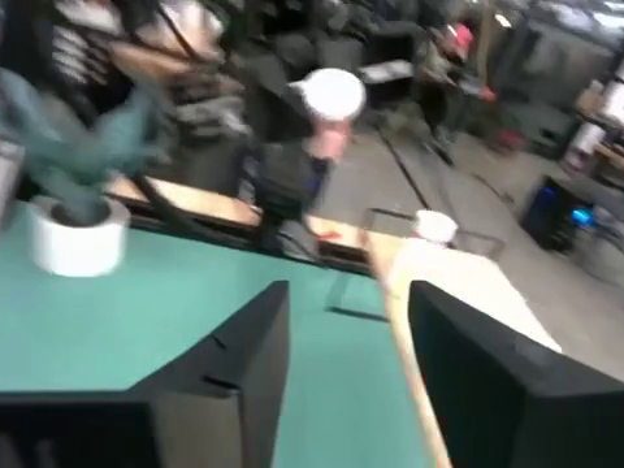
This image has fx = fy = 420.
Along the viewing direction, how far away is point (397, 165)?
388.1 cm
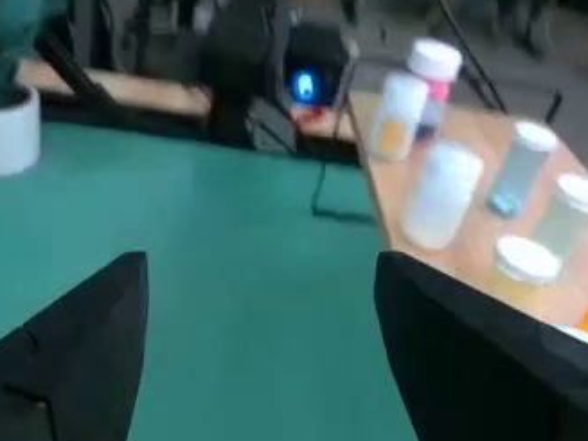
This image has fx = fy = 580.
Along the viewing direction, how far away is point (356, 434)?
43.2 cm
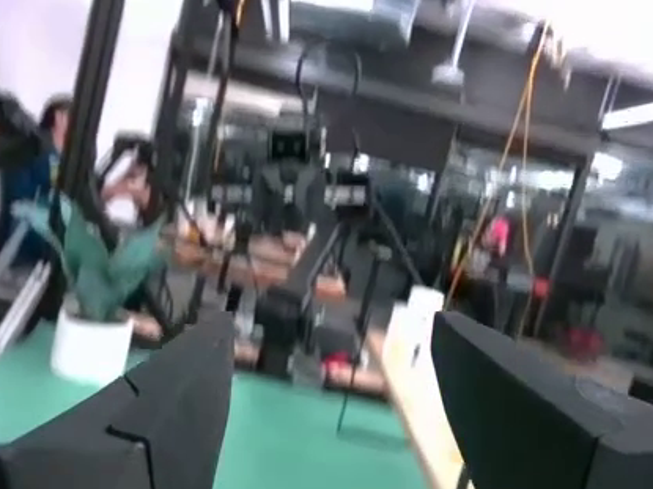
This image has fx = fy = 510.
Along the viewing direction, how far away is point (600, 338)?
450.9 cm
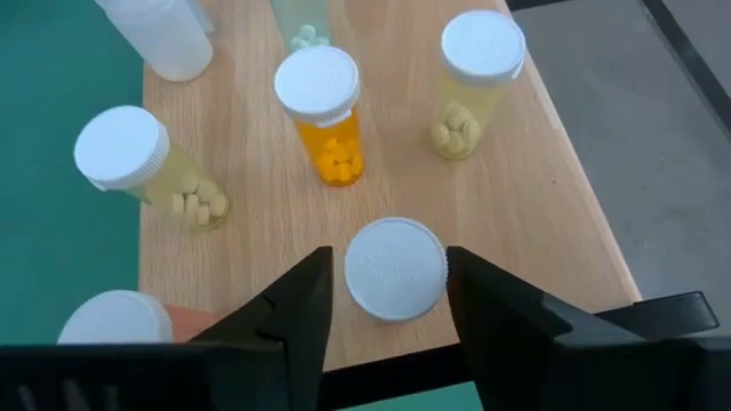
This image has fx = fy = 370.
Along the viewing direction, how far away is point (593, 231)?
15.7 cm
